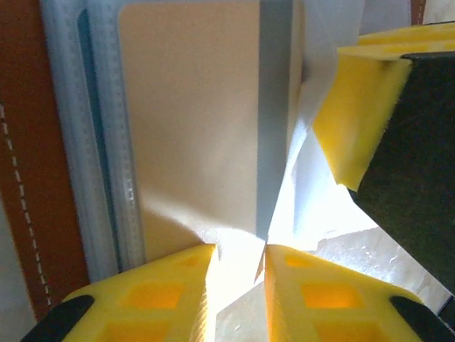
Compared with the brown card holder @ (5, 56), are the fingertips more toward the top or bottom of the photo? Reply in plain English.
The fingertips are closer to the bottom edge than the brown card holder @ (5, 56).
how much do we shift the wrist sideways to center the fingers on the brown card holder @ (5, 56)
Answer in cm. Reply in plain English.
Centering the tool tip on the brown card holder @ (5, 56) calls for a sideways translation of 4.0 cm left.
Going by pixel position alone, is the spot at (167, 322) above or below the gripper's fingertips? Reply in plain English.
In the frame, the spot at (167, 322) is below the gripper's fingertips.
